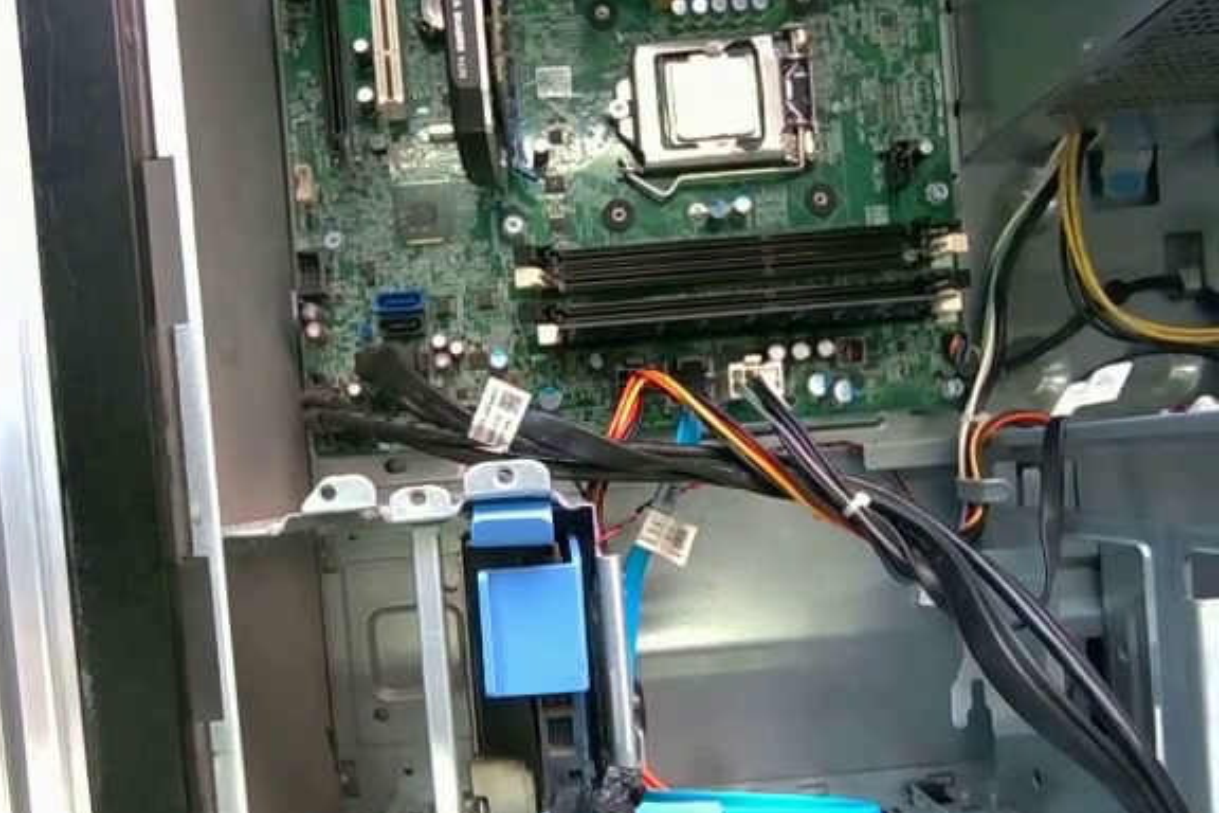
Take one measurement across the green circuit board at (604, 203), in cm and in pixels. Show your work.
Physical size ≈ 24.4 cm
Edges: (295, 203), (953, 203)
Size in the image = 953 - 295 = 658 px
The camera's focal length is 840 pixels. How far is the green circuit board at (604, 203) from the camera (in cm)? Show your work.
Distance from the camera = focal length · physical size / size in the image = 840 · 24.4 / 658 = 31.1 cm
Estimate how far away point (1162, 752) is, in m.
0.223
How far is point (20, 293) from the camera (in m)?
0.326
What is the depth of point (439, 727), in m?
0.174
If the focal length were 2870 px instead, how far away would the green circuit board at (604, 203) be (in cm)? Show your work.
Distance from the camera = focal length · physical size / size in the image = 2870 · 24.4 / 658 = 106.4 cm
